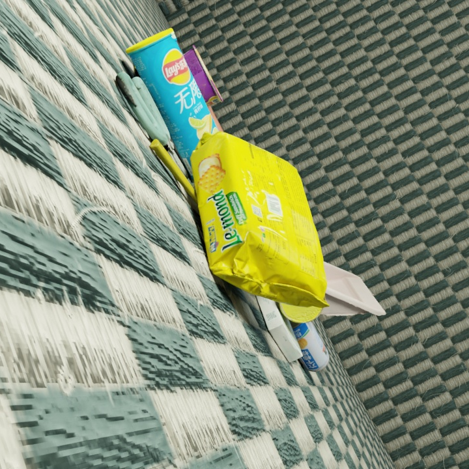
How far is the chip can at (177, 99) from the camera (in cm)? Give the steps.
Edge pixels: (127, 48), (188, 170)
True span across the line of sight: about 19.8 cm
Span in pixels = sqrt((188 - 127)^2 + (170 - 48)^2) = 136 px
Focal length: about 600 px
Depth = focal length * true span / span in pixels = 600 * 19.8 / 136 = 87.4 cm
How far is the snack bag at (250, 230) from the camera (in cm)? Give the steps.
Edge pixels: (241, 139), (274, 301)
True span across the line of sight: about 20.8 cm
Span in pixels = sqrt((274 - 241)^2 + (301 - 139)^2) = 165 px
Depth = focal length * true span / span in pixels = 600 * 20.8 / 165 = 75.6 cm
